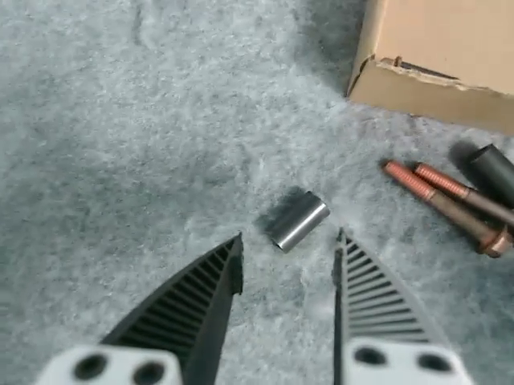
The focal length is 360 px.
> What would you say the width of the small grey sleeve at pixel (x=297, y=220) is?
1.6 centimeters
> Tell me how far into the scene the small grey sleeve at pixel (x=297, y=220) sits, measured from the camera.
A: 9.2 centimeters
B: 19.3 centimeters
B
> Can you estimate how long the small grey sleeve at pixel (x=297, y=220) is?
A: 2.3 centimeters
B: 1.6 centimeters
C: 3.4 centimeters
C
> Distance of the small grey sleeve at pixel (x=297, y=220) relative to the black sleeve at pixel (x=491, y=168)?
A: 21.9 centimeters
B: 10.6 centimeters
B
> Depth reading at the black sleeve at pixel (x=491, y=168)?
A: 19.2 centimeters
B: 32.8 centimeters
A
